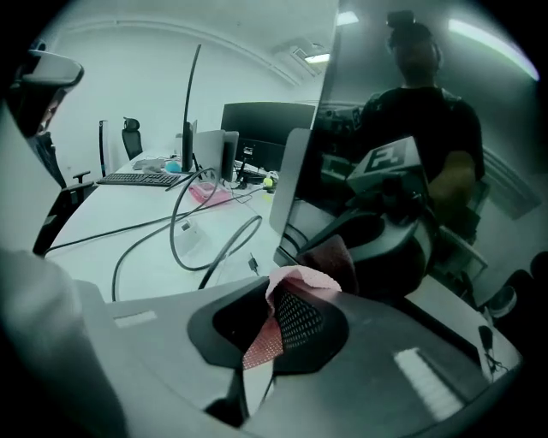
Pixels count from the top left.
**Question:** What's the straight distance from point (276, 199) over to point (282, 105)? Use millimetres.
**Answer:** About 573mm apart.

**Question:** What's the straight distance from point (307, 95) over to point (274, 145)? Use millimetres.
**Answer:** About 2997mm apart.

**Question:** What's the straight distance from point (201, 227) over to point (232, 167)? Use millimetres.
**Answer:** About 359mm apart.

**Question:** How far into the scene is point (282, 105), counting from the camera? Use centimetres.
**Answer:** Estimated at 54cm.

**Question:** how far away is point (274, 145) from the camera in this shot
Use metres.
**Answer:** The depth is 0.64m.

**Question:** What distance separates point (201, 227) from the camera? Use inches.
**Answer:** It's 11in away.

